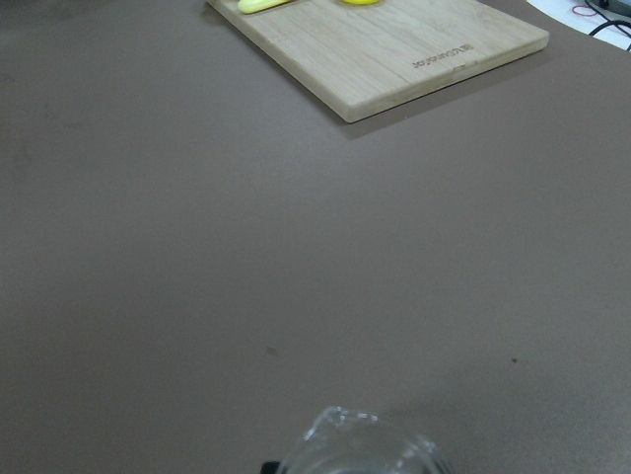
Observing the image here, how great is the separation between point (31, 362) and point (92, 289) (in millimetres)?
51

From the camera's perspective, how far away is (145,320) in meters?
0.259

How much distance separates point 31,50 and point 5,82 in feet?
0.224

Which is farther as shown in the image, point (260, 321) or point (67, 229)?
point (67, 229)

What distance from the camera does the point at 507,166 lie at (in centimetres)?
34.0

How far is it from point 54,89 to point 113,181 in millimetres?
172

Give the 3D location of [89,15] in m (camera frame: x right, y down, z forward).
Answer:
(-0.279, -0.270, 0.557)

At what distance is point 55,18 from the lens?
1.823ft

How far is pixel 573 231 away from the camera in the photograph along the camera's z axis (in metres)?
0.295

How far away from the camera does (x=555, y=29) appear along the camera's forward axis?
48.7 centimetres

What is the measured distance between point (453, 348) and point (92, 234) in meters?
0.239

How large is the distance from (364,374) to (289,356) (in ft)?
0.132

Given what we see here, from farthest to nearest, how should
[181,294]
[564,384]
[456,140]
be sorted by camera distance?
[456,140]
[181,294]
[564,384]

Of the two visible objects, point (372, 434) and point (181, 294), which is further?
point (181, 294)

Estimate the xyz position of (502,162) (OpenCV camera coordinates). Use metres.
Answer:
(0.140, -0.055, 0.344)

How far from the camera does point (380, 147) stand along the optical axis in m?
0.360

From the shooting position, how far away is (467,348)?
24.1 centimetres

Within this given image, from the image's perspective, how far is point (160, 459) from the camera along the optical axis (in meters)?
0.208

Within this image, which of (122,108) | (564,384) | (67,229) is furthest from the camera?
(122,108)

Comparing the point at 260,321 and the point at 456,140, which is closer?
the point at 260,321

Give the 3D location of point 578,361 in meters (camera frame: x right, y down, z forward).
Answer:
(0.135, 0.065, 0.234)

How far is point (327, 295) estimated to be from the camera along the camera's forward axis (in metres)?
0.266

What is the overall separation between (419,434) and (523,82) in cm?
34.4
